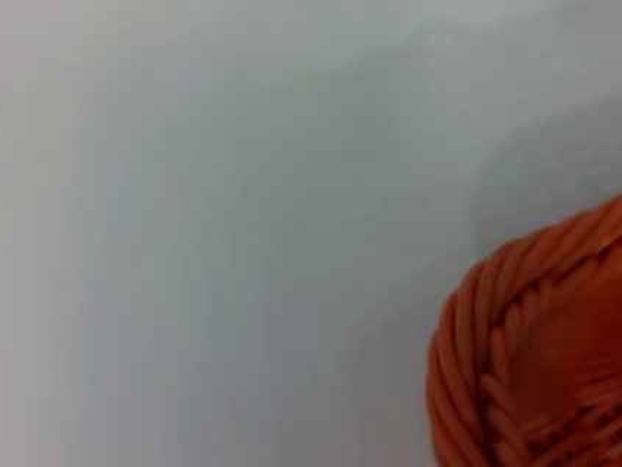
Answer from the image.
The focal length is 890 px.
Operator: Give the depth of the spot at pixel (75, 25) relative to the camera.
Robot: around 278 millimetres
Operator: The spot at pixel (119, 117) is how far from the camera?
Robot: around 269 millimetres
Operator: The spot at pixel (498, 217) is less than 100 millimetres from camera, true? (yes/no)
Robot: no
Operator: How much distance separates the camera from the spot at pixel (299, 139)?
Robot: around 279 millimetres
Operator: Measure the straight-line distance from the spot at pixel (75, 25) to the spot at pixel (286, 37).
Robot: around 66 millimetres
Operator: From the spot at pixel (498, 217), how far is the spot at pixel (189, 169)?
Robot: around 98 millimetres
